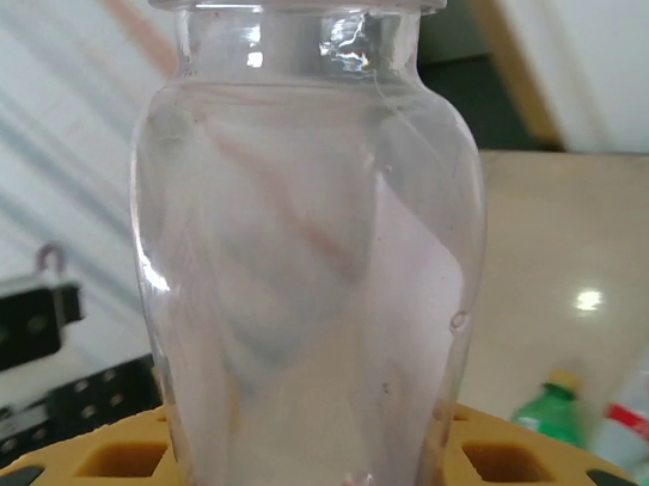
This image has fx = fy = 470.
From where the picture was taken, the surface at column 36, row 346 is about 24.6 centimetres away.
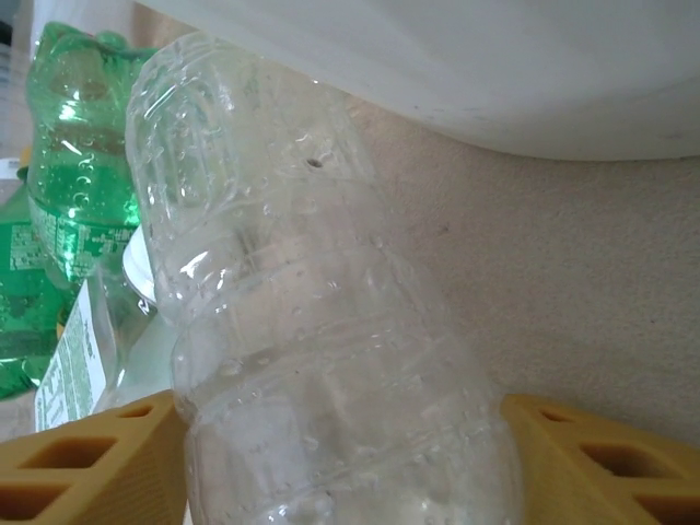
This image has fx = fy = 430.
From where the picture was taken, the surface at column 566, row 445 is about 7.0 centimetres away.
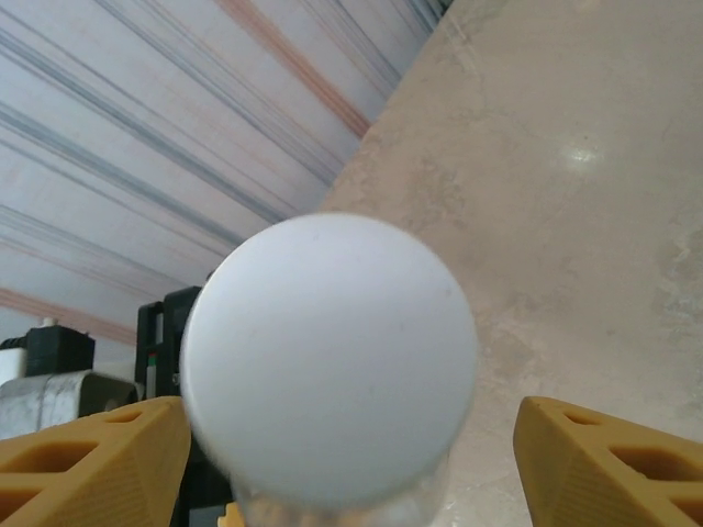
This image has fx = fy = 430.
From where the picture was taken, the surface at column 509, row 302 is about 44.3 centimetres away.
